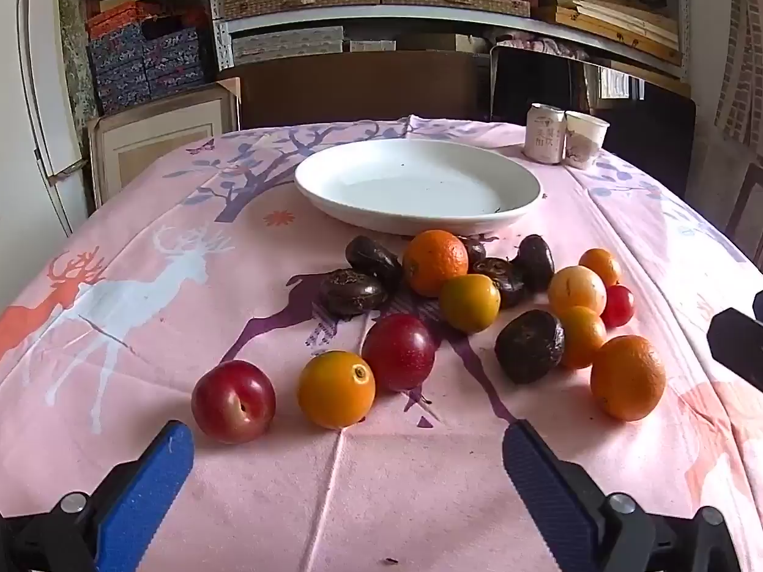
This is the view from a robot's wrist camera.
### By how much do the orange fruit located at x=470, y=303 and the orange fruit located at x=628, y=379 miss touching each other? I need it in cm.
6.5

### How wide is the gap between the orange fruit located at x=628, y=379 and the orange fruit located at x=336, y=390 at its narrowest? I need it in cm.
11.4

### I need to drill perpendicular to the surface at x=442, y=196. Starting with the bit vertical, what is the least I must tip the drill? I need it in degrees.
1

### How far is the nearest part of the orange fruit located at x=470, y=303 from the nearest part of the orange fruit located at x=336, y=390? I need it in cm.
7.0

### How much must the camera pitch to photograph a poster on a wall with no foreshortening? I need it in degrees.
36

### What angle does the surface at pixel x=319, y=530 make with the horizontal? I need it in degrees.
0

